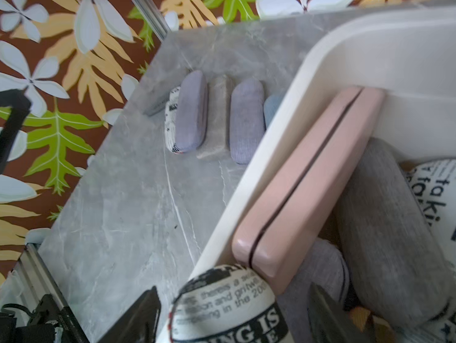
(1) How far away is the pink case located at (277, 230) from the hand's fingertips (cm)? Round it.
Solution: 4 centimeters
